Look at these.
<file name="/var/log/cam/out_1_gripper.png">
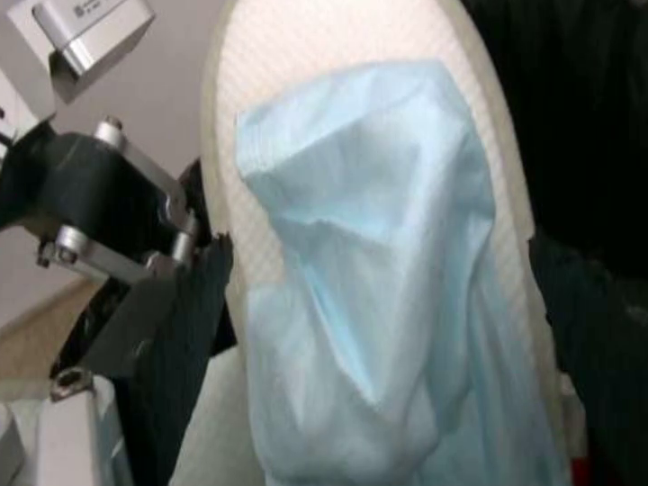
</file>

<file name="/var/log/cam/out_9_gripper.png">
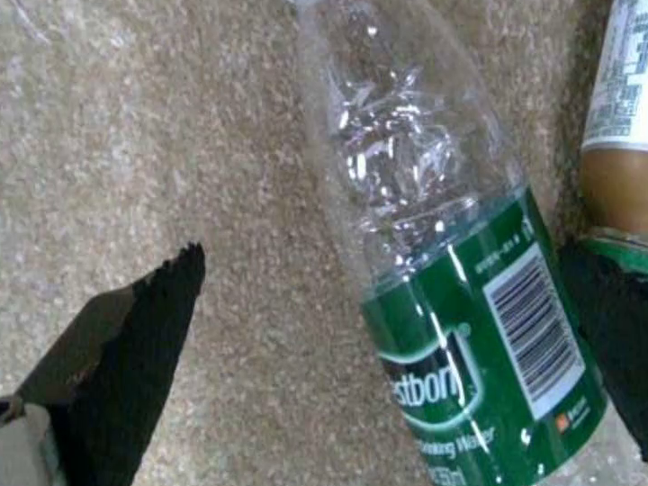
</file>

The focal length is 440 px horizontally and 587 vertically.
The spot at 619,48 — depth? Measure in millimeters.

Somewhere near 143 millimetres.

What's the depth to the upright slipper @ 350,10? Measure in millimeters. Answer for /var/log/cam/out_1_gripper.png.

I'd estimate 159 millimetres.

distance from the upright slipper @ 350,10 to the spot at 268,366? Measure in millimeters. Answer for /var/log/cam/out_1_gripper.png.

Approximately 97 millimetres.

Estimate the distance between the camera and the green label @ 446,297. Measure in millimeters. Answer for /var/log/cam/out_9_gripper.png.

That's 118 millimetres.

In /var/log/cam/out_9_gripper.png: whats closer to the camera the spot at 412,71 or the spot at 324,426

Should be the spot at 412,71.

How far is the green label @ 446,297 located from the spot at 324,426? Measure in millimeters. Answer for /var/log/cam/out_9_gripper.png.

Estimated: 83 millimetres.

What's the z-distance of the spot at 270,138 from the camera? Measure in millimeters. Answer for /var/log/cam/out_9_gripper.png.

The camera is 176 millimetres from the spot at 270,138.

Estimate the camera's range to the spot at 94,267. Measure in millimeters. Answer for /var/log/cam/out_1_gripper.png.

170 millimetres from the camera.

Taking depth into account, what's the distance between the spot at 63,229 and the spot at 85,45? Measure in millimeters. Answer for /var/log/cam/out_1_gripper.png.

Estimated: 57 millimetres.

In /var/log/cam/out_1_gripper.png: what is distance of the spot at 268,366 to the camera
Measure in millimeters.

It's about 138 millimetres away.

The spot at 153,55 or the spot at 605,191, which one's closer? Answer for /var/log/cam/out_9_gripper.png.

the spot at 605,191

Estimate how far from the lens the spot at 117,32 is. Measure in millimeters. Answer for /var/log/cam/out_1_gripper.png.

Roughly 184 millimetres from the viewpoint.

